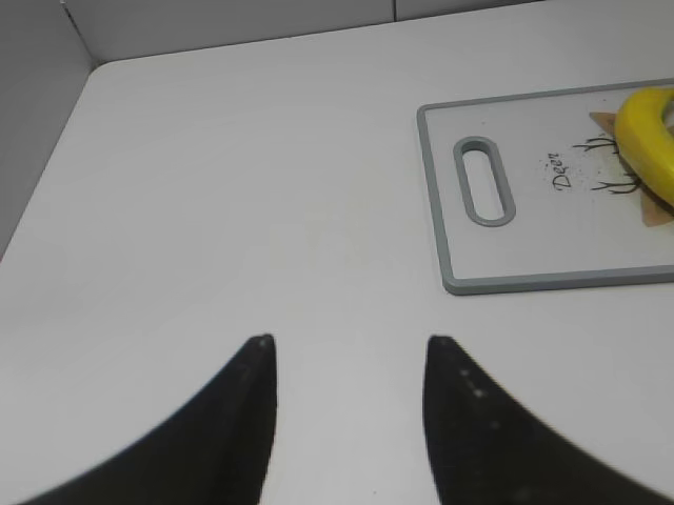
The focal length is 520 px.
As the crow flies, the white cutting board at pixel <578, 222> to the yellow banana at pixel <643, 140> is 86 mm.
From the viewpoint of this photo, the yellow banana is 421 mm away.
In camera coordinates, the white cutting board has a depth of 417 mm.
